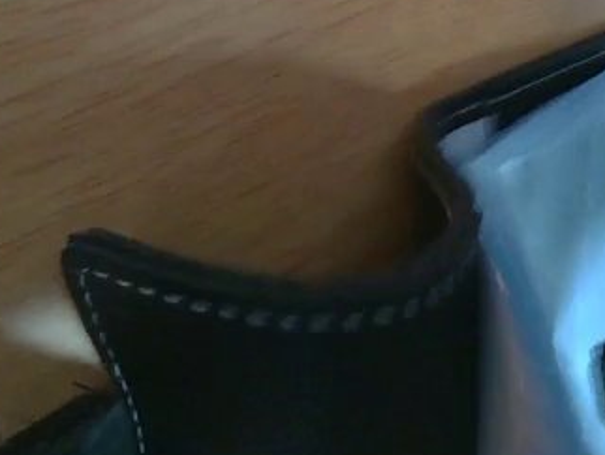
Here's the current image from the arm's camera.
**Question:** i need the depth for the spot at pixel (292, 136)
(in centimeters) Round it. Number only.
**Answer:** 10

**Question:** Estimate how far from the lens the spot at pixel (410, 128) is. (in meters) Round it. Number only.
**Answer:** 0.11

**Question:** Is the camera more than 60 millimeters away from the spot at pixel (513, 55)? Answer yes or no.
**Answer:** yes

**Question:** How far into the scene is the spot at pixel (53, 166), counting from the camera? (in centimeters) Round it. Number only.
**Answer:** 9

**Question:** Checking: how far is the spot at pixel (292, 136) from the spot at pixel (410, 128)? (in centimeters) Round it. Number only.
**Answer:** 2

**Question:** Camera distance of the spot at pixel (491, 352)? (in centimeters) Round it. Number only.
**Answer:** 12

